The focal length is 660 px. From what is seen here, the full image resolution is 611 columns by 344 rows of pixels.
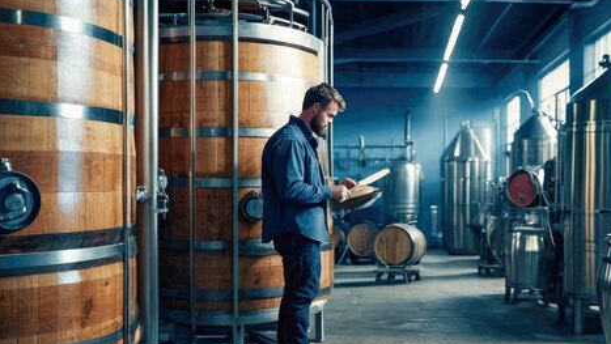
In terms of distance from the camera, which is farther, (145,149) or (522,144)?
(522,144)

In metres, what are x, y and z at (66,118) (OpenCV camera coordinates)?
(-1.01, -0.23, 2.87)

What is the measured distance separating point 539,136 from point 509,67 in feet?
22.6

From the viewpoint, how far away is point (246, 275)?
15.7 feet

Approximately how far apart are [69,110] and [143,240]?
839mm

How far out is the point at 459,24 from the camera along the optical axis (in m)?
11.4

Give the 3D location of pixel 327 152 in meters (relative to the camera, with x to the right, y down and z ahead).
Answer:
(0.19, -0.17, 5.71)

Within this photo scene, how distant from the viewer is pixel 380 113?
19.5 metres

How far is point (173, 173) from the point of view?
4.82 meters

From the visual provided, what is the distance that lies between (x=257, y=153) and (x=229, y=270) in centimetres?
86

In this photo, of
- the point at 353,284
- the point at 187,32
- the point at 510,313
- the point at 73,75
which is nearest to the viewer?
the point at 73,75

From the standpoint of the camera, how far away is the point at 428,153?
764 inches

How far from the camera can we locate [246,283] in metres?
4.79

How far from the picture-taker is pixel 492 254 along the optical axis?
36.3 feet

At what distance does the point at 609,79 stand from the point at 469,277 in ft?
18.0

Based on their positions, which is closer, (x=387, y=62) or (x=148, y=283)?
(x=148, y=283)

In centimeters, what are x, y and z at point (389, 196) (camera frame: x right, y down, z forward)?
(200, 59, 1571)

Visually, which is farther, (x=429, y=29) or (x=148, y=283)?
(x=429, y=29)

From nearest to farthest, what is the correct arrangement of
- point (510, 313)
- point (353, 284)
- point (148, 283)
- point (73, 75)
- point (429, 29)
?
point (73, 75), point (148, 283), point (510, 313), point (353, 284), point (429, 29)

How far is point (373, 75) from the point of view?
61.7 feet

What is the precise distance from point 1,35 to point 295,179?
2151 mm

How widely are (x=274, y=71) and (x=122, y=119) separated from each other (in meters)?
1.86

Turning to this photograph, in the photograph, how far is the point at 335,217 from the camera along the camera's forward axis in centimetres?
1539
